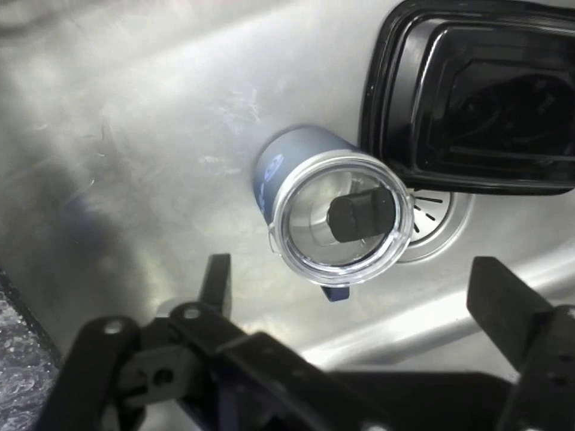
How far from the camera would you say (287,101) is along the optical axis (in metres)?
0.361

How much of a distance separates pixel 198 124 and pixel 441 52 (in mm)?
189

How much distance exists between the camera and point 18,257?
0.257m

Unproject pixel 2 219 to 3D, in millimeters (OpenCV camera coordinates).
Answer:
(-171, 2, 257)

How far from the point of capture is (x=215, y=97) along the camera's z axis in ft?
1.146

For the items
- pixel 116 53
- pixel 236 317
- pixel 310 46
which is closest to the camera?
pixel 116 53

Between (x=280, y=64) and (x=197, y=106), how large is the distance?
0.073 m

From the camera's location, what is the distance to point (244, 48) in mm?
340

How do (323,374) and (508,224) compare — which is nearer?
(323,374)

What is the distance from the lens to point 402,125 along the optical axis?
1.131 feet

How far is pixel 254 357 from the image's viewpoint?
9.0cm

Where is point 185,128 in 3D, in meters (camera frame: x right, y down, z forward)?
(-0.083, -0.071, 0.354)

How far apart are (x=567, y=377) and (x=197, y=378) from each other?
0.275 ft

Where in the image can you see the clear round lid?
[334, 277]

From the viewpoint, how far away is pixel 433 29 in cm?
31.8

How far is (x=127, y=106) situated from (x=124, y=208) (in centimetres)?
8.6

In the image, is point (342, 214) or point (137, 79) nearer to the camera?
point (342, 214)

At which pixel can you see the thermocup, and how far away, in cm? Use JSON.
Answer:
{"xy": [286, 158], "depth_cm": 31.3}

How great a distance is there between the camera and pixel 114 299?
37.7 centimetres
